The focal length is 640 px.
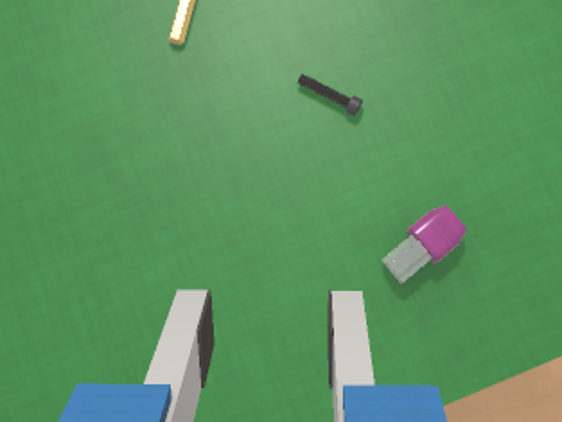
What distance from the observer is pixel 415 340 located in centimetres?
25.1

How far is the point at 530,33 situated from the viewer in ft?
0.875

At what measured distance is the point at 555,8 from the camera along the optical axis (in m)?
0.268

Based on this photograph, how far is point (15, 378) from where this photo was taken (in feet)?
0.840

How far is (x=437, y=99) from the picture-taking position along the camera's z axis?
0.264 m

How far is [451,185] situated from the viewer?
10.19 inches
